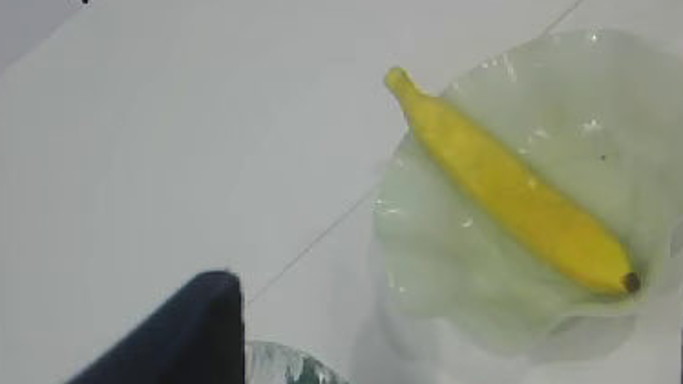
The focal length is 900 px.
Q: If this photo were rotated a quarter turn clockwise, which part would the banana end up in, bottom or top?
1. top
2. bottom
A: 2
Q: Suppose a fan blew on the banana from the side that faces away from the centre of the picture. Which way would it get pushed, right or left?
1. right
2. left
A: 2
